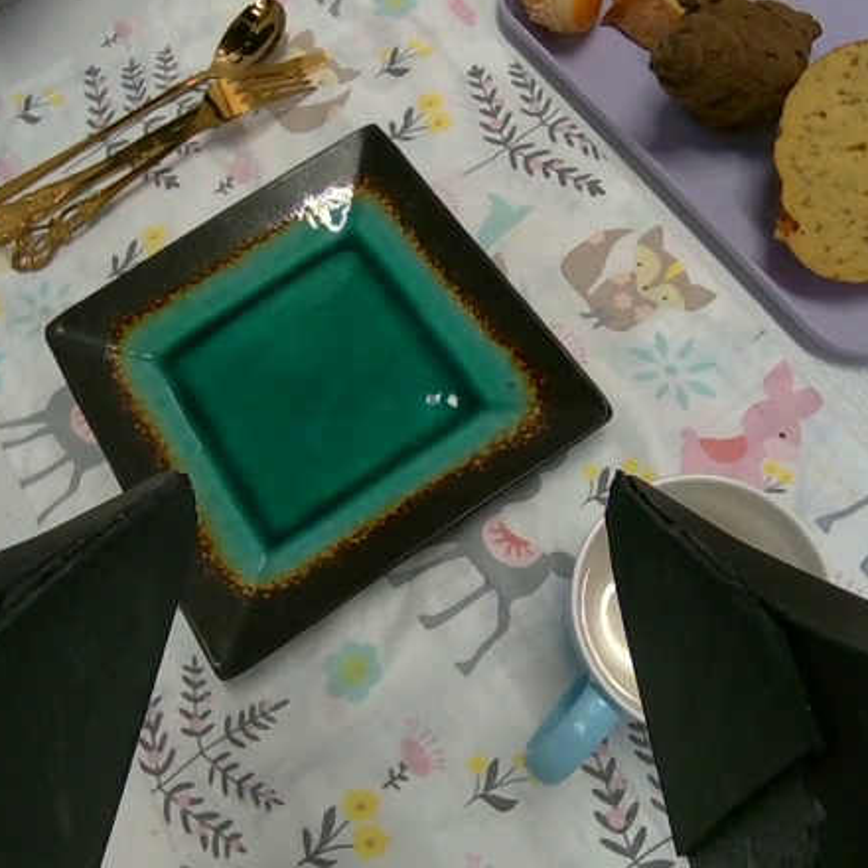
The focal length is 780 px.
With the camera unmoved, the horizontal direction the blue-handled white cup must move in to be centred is left.
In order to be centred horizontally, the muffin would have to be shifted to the left.
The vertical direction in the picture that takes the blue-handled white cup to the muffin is up.
